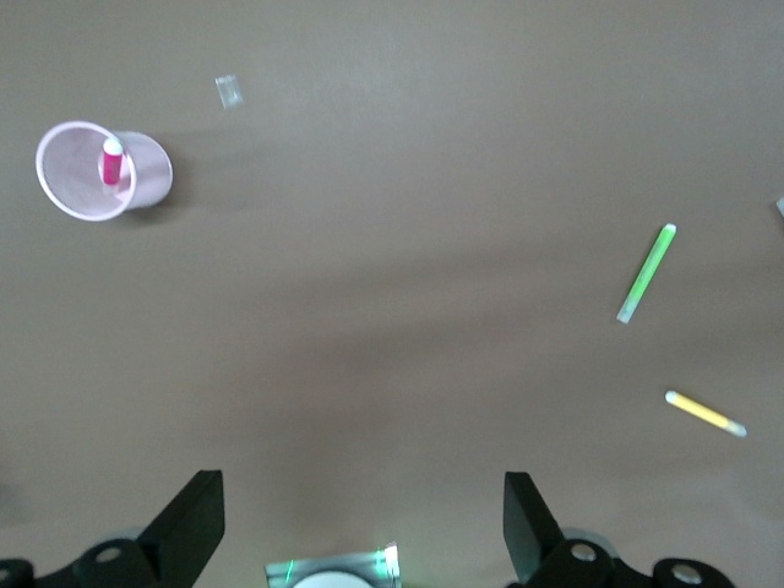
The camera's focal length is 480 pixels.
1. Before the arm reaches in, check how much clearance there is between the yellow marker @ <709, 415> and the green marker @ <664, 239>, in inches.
approx. 4.9 inches
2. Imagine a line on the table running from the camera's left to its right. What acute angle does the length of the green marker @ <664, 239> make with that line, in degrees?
approx. 71°
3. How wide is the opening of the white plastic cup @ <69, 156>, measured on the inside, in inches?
approx. 3.3 inches
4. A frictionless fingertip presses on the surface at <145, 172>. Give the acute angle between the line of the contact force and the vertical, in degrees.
approx. 89°
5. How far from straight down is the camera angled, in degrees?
approx. 16°
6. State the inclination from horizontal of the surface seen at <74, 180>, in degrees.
approx. 88°
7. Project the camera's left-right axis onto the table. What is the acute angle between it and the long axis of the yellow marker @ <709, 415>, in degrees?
approx. 28°
